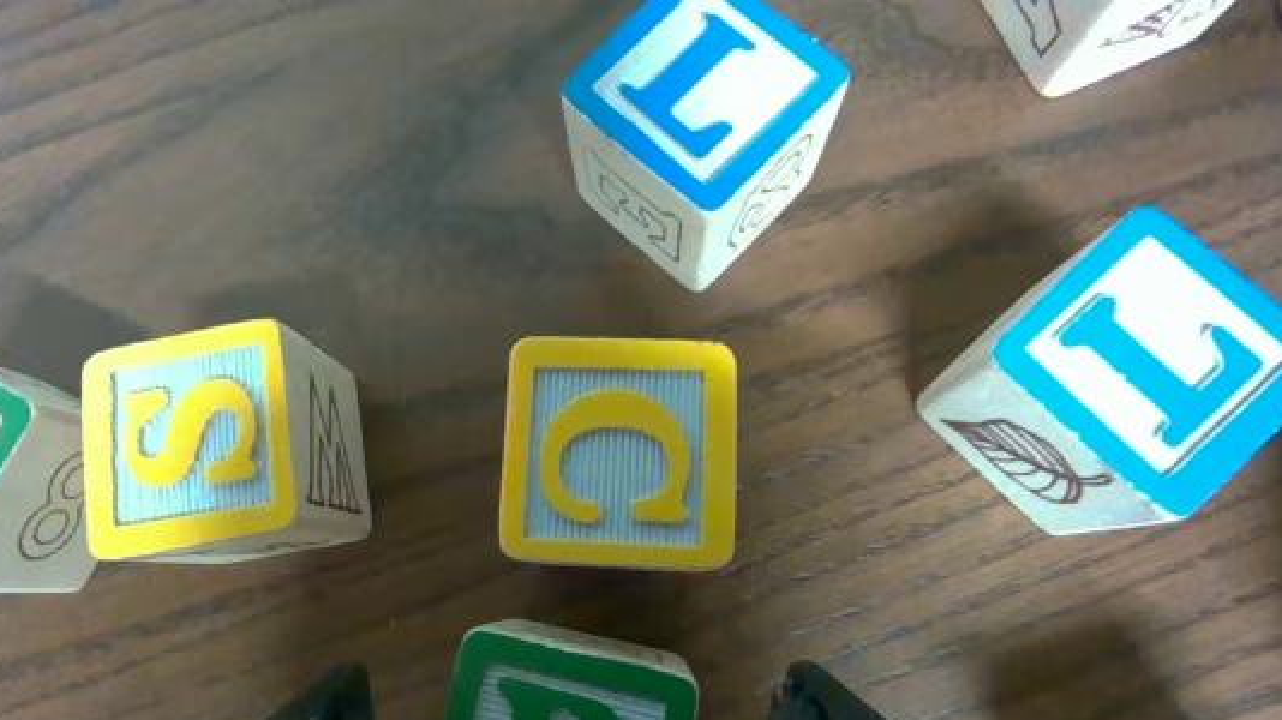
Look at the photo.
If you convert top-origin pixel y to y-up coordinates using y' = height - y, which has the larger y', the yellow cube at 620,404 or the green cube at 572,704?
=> the yellow cube
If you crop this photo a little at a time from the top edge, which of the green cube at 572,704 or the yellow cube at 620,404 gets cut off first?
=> the yellow cube
